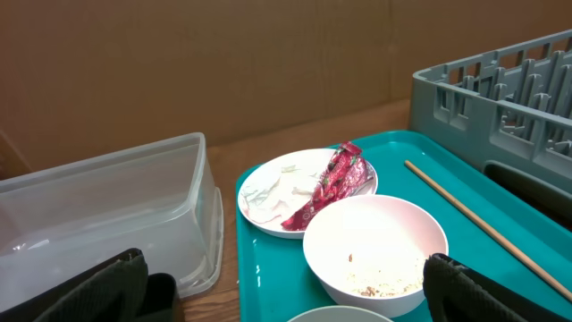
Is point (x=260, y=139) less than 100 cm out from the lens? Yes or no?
yes
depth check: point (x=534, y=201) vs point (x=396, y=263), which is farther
point (x=534, y=201)
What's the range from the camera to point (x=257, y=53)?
54.9 cm
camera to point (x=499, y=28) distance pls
59.9 cm
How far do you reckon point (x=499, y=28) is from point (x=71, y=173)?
81.9 cm
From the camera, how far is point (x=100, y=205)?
42.3 cm
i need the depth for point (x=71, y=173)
38.9 cm
